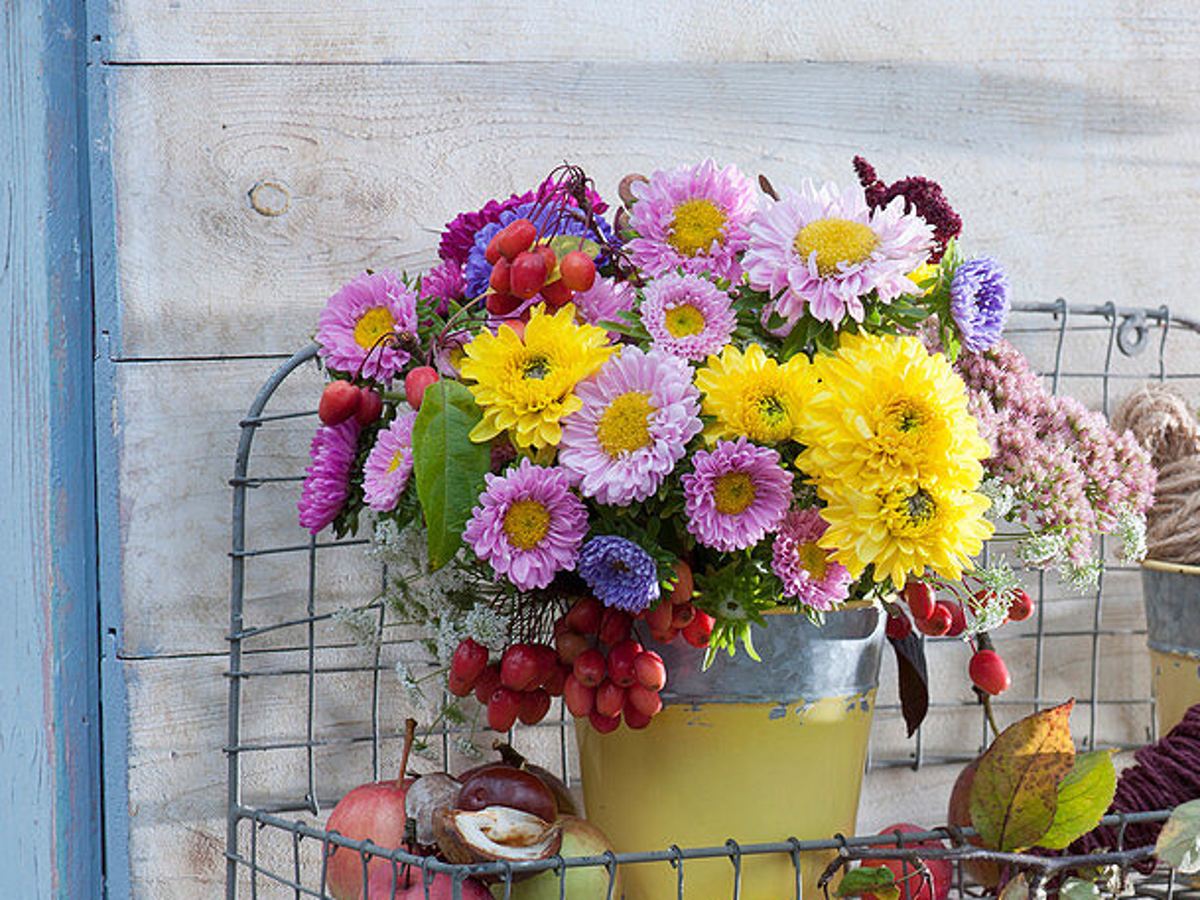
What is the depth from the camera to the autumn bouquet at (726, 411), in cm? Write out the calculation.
Edges: (303, 474), (1155, 474)
Physical size parallel to the image plane ≈ 31.0 cm
Size in pixels = 1155 - 303 = 852 px
Focal length ≈ 6350 px
Distance = focal length * physical size / size in pixels = 6350 * 31.0 / 852 = 231.0 cm
